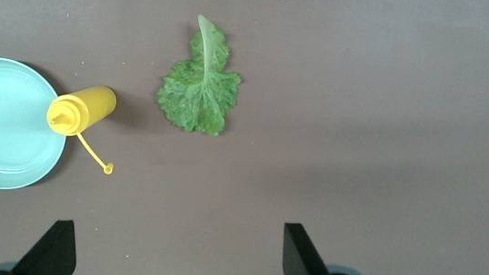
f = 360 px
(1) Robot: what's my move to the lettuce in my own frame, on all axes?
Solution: Estimate: 1.0 centimetres to the right, 4.2 centimetres up and 36.4 centimetres forward.
